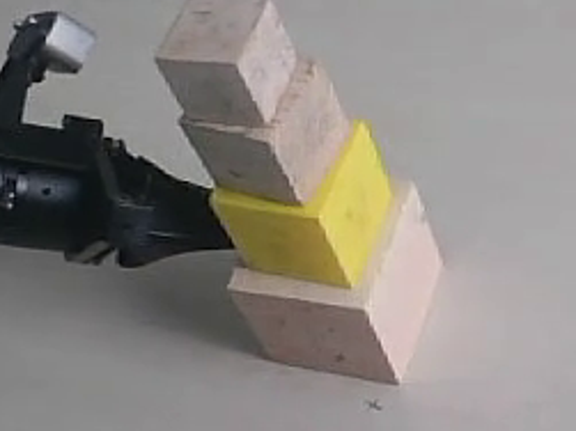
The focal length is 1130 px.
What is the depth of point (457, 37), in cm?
75.4
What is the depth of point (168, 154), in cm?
75.5
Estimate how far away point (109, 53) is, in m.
0.830
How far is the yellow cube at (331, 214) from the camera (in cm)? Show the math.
Physical size ≈ 8.4 cm
Edges: (241, 257), (391, 187)
Size in pixels = √((391 − 241)² + (257 − 187)²) = 166 px
Distance = focal length × physical size ÷ size in pixels = 1130 × 8.4 ÷ 166 = 57.2 cm
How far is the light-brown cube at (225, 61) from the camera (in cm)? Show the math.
Physical size ≈ 5.8 cm
Edges: (156, 57), (294, 65)
Size in pixels = √((294 − 156)² + (65 − 57)²) = 138 px
Distance = focal length × physical size ÷ size in pixels = 1130 × 5.8 ÷ 138 = 47.5 cm
